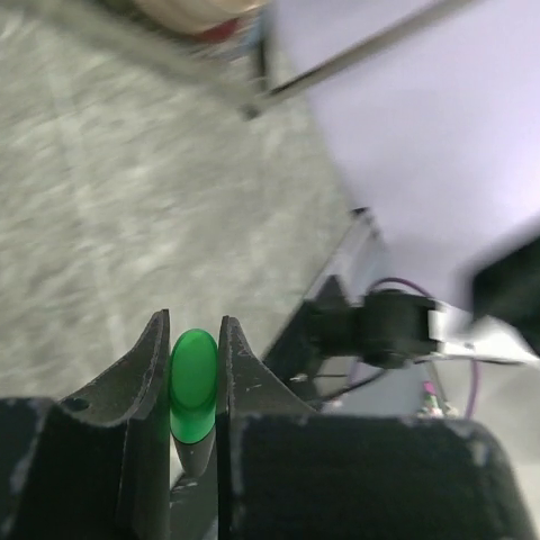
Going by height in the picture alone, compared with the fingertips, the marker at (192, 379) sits lower.
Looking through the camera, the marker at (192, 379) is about 0.113m away.
